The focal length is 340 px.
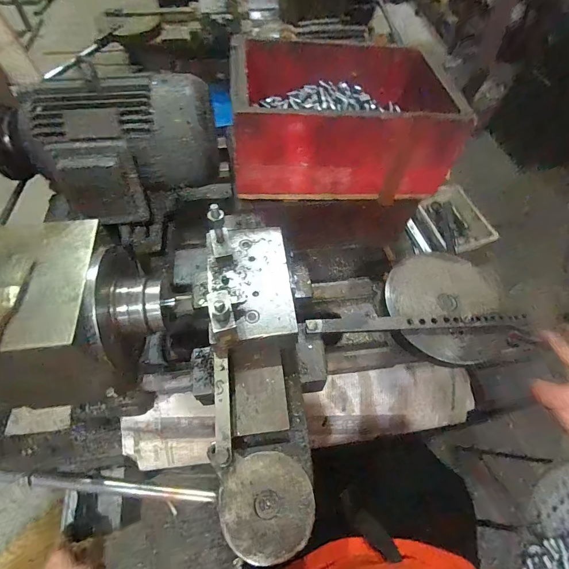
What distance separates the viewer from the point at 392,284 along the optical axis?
0.540 meters

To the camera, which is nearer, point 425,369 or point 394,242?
point 425,369

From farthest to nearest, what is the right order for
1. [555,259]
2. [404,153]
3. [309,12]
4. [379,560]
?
[555,259], [309,12], [404,153], [379,560]

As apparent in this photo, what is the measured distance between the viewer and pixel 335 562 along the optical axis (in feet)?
1.414

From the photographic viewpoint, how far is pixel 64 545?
45.2cm

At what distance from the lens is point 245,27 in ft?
3.251

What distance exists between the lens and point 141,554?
3.451 ft

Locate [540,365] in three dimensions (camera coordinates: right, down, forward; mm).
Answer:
(426, 134, 565)

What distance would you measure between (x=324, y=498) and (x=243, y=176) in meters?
0.548

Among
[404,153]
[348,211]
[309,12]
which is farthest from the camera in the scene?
[309,12]

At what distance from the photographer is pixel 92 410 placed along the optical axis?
555 millimetres

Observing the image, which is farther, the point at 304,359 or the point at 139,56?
the point at 139,56

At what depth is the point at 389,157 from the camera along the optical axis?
0.526 meters

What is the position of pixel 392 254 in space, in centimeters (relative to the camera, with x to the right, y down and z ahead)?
(24.1, -6.7, 75.4)

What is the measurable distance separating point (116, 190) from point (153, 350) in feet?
0.851

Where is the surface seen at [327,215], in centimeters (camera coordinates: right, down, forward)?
(9.0, -14.4, 71.2)

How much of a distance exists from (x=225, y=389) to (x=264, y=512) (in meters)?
0.135

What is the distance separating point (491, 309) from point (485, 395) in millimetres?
237

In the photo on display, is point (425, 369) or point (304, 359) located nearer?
point (304, 359)

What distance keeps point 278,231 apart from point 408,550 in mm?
469

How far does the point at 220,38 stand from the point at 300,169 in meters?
0.773

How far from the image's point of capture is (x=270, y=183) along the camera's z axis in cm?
54.0

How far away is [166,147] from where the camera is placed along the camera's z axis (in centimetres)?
57.7
